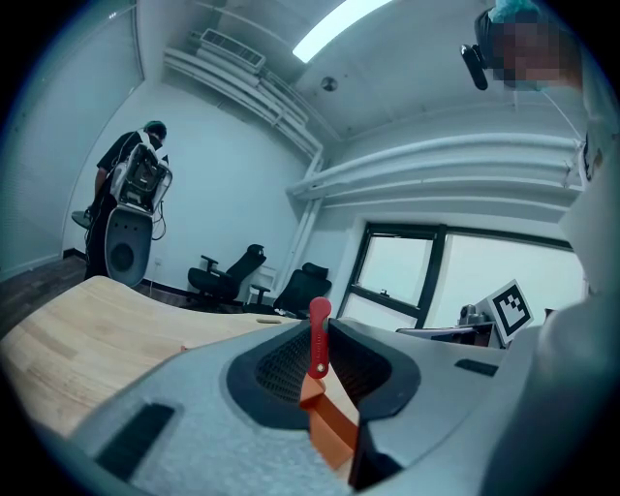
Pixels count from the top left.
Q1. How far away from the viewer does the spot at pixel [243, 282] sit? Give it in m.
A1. 1.970 m

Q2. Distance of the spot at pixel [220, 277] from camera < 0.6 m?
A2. no

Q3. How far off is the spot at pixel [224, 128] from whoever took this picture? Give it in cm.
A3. 148.6 cm

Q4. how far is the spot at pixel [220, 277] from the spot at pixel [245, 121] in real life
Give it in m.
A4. 2.192 m

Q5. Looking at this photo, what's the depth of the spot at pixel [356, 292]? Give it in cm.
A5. 170.3 cm

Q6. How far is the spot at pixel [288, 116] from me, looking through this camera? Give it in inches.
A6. 62.0 in

